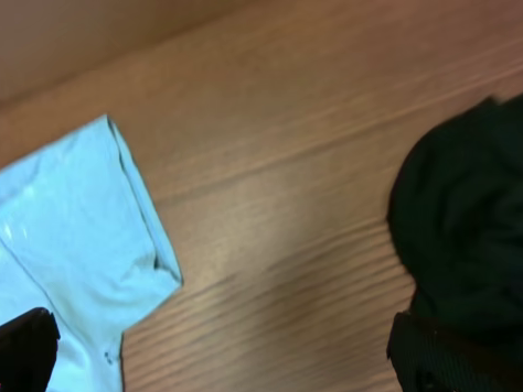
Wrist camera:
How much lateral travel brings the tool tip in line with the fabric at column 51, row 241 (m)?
0.173 meters to the left or so.
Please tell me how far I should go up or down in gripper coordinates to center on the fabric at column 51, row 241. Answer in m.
Shift 0.117 meters down.
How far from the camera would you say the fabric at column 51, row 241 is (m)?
Close to 0.355 meters.
